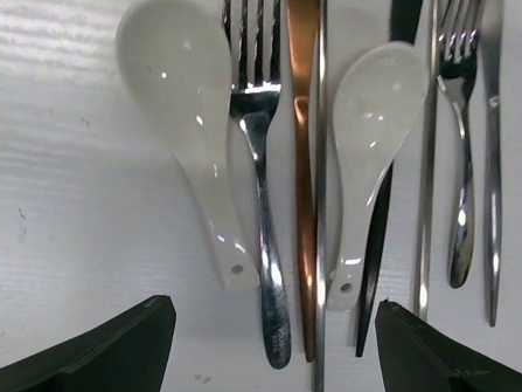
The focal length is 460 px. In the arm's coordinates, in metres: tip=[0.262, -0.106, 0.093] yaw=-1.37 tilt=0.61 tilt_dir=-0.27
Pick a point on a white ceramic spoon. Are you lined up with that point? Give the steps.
White ceramic spoon: pixel (171, 47)
Spot straight below the gripper: (228, 237)
Gap right in the picture ≈ -0.021 m
Gap up in the picture ≈ 0.084 m
Picture right, in the arm's axes = (cos(yaw), sin(yaw)) = (cos(-1.37), sin(-1.37)) = (0.199, -0.980)
Picture up, in the arm's axes = (-sin(yaw), cos(yaw)) = (0.980, 0.199)
Move = gap right * picture right + gap up * picture up = -0.021 * (0.199, -0.980) + 0.084 * (0.980, 0.199) = (0.078, 0.037) m
Goal = tip + move = (0.262, -0.106) + (0.078, 0.037) = (0.340, -0.069) m
Distance to move = sqrt(0.078^2 + 0.037^2) = 0.086 m
Lined up (within 0.02 m)? 0.086 >= 0.02, so no
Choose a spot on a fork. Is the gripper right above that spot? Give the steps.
Fork: pixel (255, 100)
Spot straight below the gripper: (228, 237)
Gap right in the picture ≈ 0.014 m
Gap up in the picture ≈ 0.063 m
Picture right, in the arm's axes = (cos(yaw), sin(yaw)) = (cos(-1.37), sin(-1.37)) = (0.199, -0.980)
Picture up, in the arm's axes = (-sin(yaw), cos(yaw)) = (0.980, 0.199)
Move = gap right * picture right + gap up * picture up = 0.014 * (0.199, -0.980) + 0.063 * (0.980, 0.199) = (0.065, -0.001) m
Goal = tip + move = (0.262, -0.106) + (0.065, -0.001) = (0.327, -0.107) m
Distance to move = sqrt(0.065^2 + (-0.001)^2) = 0.065 m
Lined up (within 0.02 m)? 0.065 >= 0.02, so no
